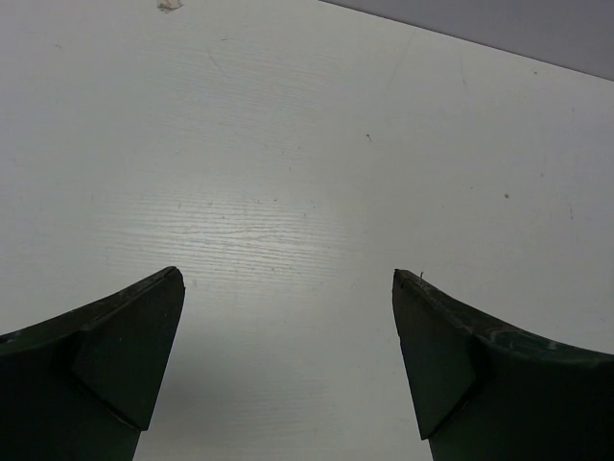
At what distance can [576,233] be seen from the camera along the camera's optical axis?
51.2 centimetres

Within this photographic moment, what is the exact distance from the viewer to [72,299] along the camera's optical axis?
33.6 cm

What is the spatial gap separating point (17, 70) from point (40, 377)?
1.317 feet

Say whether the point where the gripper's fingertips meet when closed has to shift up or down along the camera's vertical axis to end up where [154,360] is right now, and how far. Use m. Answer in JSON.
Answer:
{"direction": "down", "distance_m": 0.024}

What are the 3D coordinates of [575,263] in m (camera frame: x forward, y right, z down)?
(0.503, 0.372, 0.040)

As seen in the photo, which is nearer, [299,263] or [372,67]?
[299,263]

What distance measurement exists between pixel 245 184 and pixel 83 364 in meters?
0.324

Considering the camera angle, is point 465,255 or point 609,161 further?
point 609,161

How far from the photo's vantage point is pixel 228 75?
16.11 inches

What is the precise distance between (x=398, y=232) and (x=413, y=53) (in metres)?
0.239

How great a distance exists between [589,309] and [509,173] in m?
0.211

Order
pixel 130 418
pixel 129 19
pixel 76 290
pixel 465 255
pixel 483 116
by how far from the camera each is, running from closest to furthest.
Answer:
1. pixel 130 418
2. pixel 76 290
3. pixel 129 19
4. pixel 465 255
5. pixel 483 116

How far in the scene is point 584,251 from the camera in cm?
51.1

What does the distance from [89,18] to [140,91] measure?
0.089 meters

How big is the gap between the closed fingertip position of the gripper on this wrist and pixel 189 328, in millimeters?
243

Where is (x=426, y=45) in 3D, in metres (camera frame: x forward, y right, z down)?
(0.490, 0.166, -0.247)

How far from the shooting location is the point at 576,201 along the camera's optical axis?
52.1cm

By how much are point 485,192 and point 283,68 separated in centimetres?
29.5

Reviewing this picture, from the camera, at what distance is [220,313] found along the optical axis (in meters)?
0.368

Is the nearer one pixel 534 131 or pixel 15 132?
pixel 15 132

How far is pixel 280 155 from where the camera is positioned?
41.1 centimetres

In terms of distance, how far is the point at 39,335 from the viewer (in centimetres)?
7.9

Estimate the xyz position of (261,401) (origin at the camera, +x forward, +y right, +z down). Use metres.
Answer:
(0.366, -0.037, 0.163)

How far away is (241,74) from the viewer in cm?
41.3

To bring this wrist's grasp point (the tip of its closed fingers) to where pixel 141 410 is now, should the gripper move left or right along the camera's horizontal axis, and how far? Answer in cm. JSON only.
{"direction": "left", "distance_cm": 4.2}

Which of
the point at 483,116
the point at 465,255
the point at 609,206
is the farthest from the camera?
the point at 609,206

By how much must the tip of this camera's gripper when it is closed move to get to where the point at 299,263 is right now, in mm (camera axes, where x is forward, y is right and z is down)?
(249, 5, 14)
